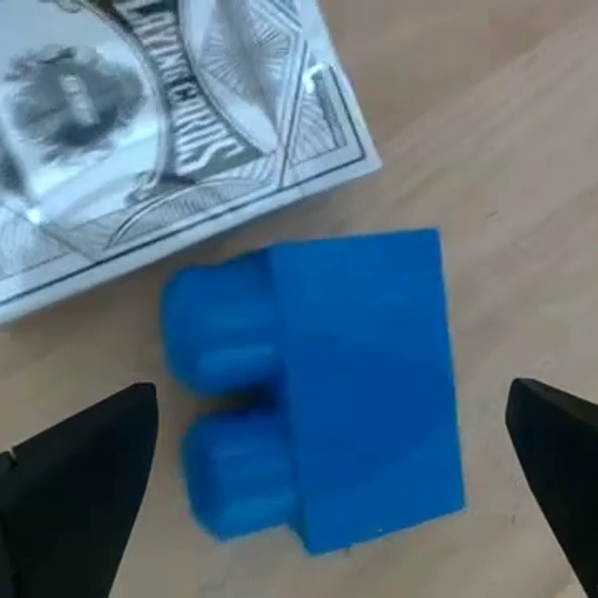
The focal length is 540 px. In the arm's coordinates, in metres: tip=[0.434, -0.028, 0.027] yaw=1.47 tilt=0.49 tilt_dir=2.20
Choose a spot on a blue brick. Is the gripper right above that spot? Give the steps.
Blue brick: pixel (316, 391)
Going straight down, the gripper lands at: (329, 398)
Error right in the picture ≈ -0.003 m
Error up in the picture ≈ 0.002 m
Picture right, in the arm's axes = (cos(yaw), sin(yaw)) = (cos(1.47), sin(1.47)) = (0.101, 0.995)
Picture up, in the arm's axes = (-sin(yaw), cos(yaw)) = (-0.995, 0.101)
Move = error right × picture right + error up × picture up = -0.003 × (0.101, 0.995) + 0.002 × (-0.995, 0.101) = (-0.002, -0.003) m
New position = tip + move = (0.434, -0.028) + (-0.002, -0.003) = (0.432, -0.031) m
Distance to move = √((-0.002)² + (-0.003)²) = 0.004 m
Lined up (within 0.02 m)? 0.004 < 0.02, so yes
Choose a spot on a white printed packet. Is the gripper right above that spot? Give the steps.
White printed packet: pixel (103, 123)
Going straight down, the gripper lands at: (329, 398)
Error right in the picture ≈ -0.043 m
Error up in the picture ≈ 0.054 m
Picture right, in the arm's axes = (cos(yaw), sin(yaw)) = (cos(1.47), sin(1.47)) = (0.101, 0.995)
Picture up, in the arm's axes = (-sin(yaw), cos(yaw)) = (-0.995, 0.101)
Move = error right × picture right + error up × picture up = -0.043 × (0.101, 0.995) + 0.054 × (-0.995, 0.101) = (-0.058, -0.037) m
New position = tip + move = (0.434, -0.028) + (-0.058, -0.037) = (0.376, -0.065) m
Distance to move = √((-0.058)² + (-0.037)²) = 0.069 m
Lined up (within 0.02 m)? 0.069 ≥ 0.02, so no
